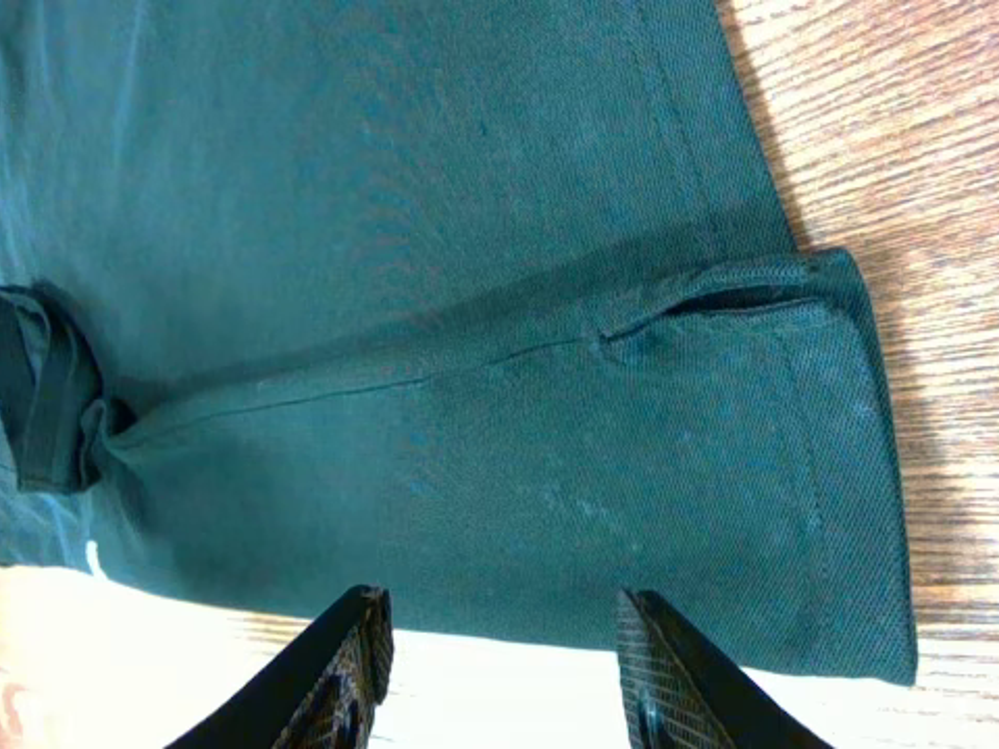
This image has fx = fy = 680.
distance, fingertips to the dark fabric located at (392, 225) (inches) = 6
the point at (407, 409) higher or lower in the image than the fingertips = higher
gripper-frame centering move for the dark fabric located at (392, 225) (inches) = 1 left, then 1 up
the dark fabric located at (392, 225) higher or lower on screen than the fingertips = higher
